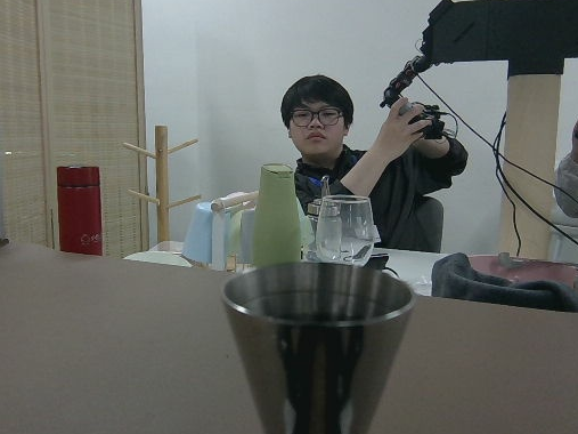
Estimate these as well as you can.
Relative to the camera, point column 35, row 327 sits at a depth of 48.1 cm.
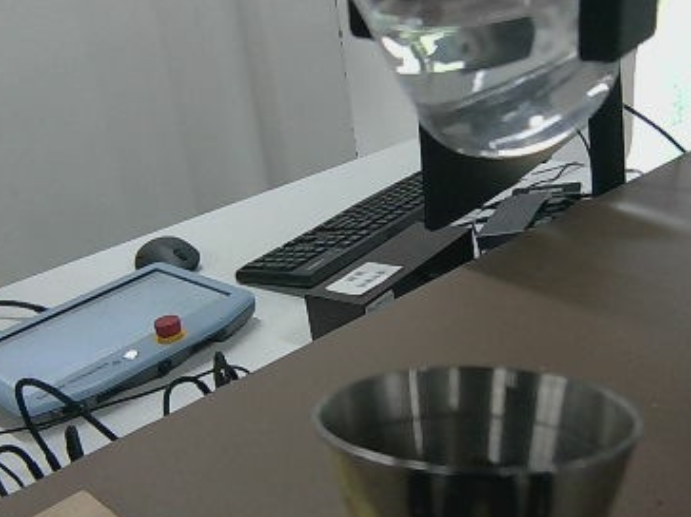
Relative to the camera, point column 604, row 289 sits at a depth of 78.5 cm.
